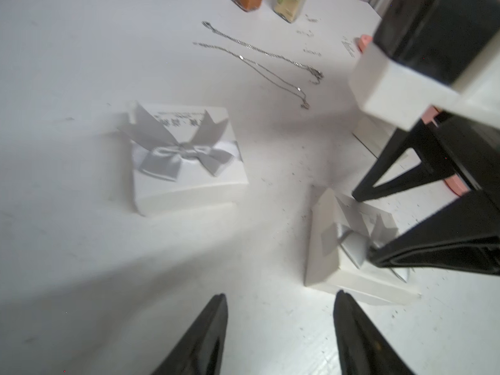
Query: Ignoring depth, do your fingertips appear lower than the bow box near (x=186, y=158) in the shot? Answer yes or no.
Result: Yes.
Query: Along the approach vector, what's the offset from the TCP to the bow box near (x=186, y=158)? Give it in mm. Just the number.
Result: 77
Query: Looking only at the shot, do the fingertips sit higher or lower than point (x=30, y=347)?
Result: Higher.
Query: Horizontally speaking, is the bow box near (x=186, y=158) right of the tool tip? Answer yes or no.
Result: No.
